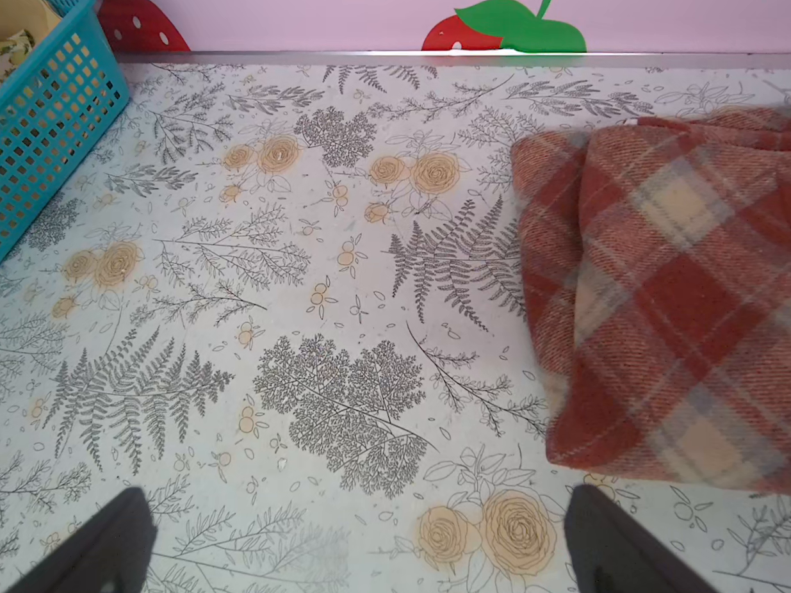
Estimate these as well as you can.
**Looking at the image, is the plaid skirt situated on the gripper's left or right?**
From what I can see, right.

